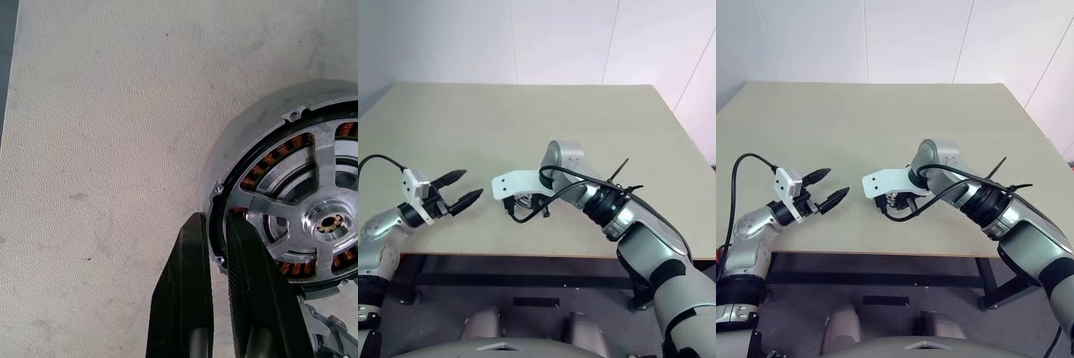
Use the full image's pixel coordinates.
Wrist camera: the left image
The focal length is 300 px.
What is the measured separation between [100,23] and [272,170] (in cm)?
8.9

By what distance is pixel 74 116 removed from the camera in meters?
0.126

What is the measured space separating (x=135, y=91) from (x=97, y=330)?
0.122m

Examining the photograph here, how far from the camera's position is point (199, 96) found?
0.422 ft

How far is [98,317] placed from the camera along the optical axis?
15.1 centimetres

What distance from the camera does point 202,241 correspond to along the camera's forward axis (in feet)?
0.261

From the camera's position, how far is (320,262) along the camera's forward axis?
0.340 feet

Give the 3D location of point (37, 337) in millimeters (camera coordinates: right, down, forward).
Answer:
(-72, 81, 151)

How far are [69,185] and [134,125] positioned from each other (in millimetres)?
40

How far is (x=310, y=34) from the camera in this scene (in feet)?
0.418

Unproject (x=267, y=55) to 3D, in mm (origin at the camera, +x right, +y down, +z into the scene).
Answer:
(39, -54, 127)

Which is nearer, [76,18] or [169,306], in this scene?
[169,306]

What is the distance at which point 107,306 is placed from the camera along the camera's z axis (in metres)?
0.150

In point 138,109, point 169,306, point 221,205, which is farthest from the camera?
point 138,109

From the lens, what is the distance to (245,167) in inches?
3.51

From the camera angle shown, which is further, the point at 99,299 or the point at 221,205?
the point at 99,299
